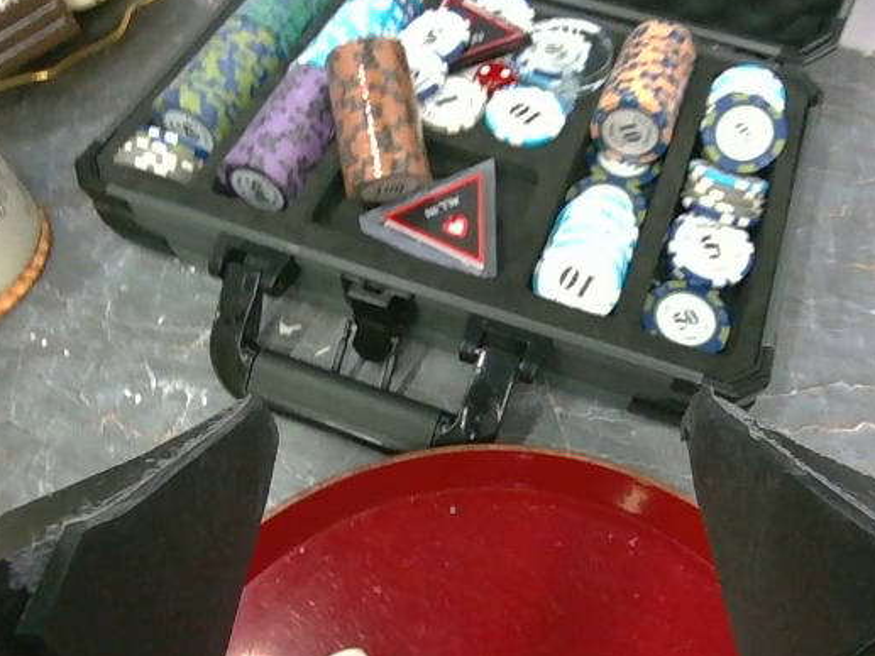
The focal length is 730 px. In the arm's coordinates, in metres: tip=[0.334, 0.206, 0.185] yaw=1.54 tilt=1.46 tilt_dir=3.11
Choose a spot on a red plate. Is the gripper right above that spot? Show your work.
Red plate: at (498, 563)
Spot straight below the gripper: (471, 603)
Gap right in the picture ≈ 0.011 m
Gap up in the picture ≈ 0.015 m
Picture right, in the arm's axes = (cos(yaw), sin(yaw)) = (cos(1.54), sin(1.54)) = (0.031, 1.000)
Picture up, in the arm's axes = (-sin(yaw), cos(yaw)) = (-1.000, 0.031)
Move = gap right × picture right + gap up × picture up = 0.011 × (0.031, 1.000) + 0.015 × (-1.000, 0.031) = (-0.015, 0.011) m
Goal = tip + move = (0.334, 0.206) + (-0.015, 0.011) = (0.319, 0.217) m
Distance to move = √((-0.015)² + 0.011²) = 0.019 m
Lined up (within 0.02 m)? 0.019 < 0.02, so yes
